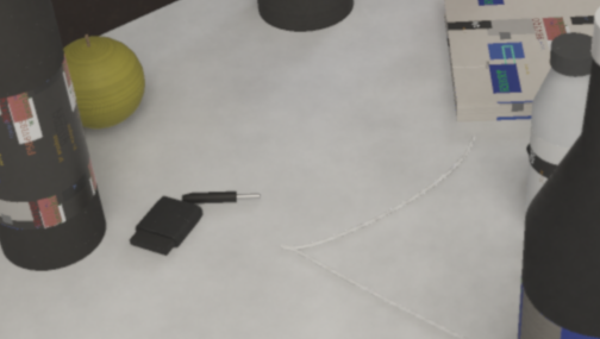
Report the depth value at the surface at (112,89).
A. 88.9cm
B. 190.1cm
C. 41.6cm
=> A.
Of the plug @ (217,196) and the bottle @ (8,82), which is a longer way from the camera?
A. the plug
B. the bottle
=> A.
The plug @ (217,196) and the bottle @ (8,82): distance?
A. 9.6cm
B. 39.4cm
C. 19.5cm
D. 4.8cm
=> C.
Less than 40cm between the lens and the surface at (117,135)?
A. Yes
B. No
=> B.
